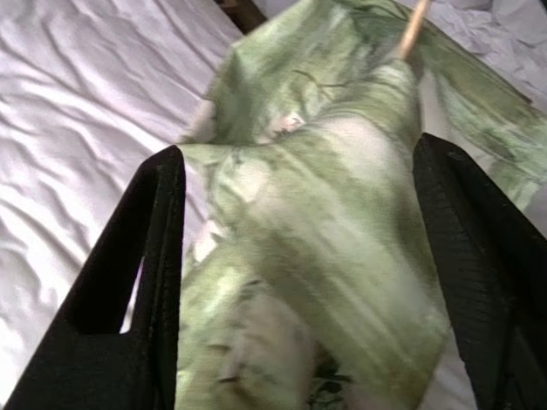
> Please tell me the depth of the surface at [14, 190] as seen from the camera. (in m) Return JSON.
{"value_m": 0.543}
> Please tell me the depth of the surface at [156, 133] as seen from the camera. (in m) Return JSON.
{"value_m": 0.676}
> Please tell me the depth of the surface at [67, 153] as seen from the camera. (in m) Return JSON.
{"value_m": 0.595}
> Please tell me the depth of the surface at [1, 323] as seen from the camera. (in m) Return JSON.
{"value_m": 0.459}
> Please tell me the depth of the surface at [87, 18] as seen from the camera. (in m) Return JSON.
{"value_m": 0.760}
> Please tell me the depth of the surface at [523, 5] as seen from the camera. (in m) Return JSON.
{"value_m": 1.336}
